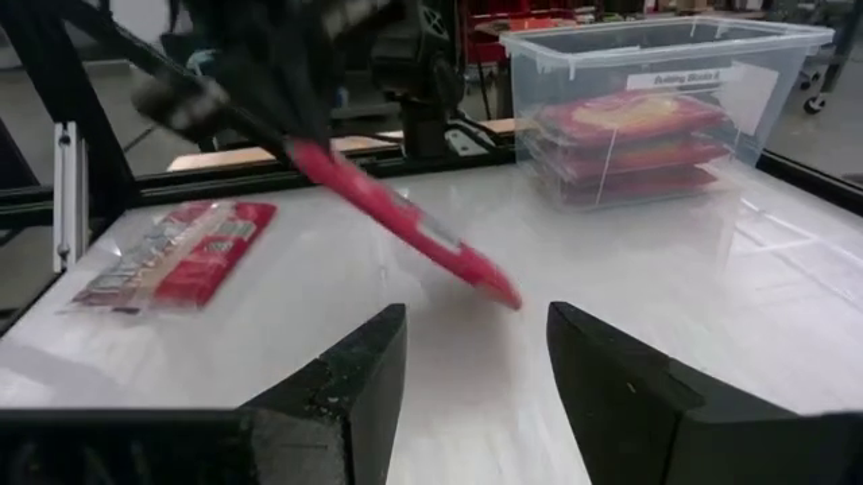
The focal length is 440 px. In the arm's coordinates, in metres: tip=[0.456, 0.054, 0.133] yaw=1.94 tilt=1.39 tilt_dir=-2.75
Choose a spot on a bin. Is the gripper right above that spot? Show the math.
Bin: at (649, 96)
Where the gripper would land: below the picture
Offset right in the picture: about 0.166 m
Offset up in the picture: about 0.288 m
Picture right, in the arm's axes = (cos(yaw), sin(yaw)) = (cos(1.94), sin(1.94)) = (-0.361, 0.933)
Picture up, in the arm's axes = (-sin(yaw), cos(yaw)) = (-0.933, -0.361)
Move = offset right * picture right + offset up * picture up = 0.166 * (-0.361, 0.933) + 0.288 * (-0.933, -0.361) = (-0.329, 0.051) m
Goal = tip + move = (0.456, 0.054) + (-0.329, 0.051) = (0.127, 0.105) m
Length of the move = sqrt((-0.329)^2 + 0.051^2) = 0.333 m
Lined up (within 0.02 m)? 0.333 >= 0.02, so no
